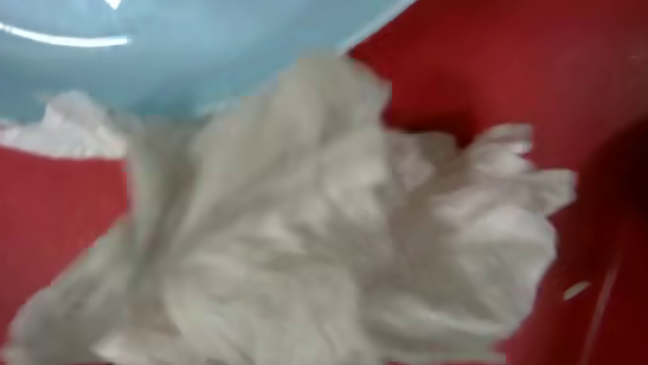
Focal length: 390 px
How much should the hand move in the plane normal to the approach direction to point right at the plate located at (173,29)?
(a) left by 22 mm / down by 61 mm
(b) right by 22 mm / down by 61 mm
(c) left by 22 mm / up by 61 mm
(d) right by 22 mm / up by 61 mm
(c) left by 22 mm / up by 61 mm
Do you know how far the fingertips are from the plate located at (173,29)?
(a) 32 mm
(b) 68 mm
(b) 68 mm
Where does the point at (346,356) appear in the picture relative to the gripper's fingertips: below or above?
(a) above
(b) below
(b) below
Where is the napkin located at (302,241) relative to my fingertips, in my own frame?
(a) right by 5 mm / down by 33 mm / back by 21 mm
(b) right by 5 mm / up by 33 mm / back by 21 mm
(b) right by 5 mm / up by 33 mm / back by 21 mm
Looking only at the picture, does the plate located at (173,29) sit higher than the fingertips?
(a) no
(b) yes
(b) yes
